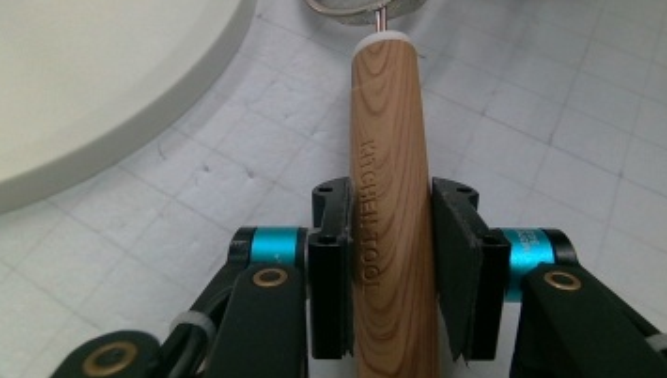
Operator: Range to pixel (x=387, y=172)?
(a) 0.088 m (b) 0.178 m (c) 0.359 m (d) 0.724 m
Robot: a
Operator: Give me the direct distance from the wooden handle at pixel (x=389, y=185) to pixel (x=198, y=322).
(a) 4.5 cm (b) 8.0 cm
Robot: a
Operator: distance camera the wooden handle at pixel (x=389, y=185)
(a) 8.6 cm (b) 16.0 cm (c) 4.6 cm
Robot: a
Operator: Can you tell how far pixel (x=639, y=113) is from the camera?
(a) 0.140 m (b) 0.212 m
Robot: a
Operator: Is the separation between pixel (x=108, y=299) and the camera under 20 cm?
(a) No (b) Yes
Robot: b
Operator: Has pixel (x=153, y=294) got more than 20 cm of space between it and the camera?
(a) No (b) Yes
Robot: a
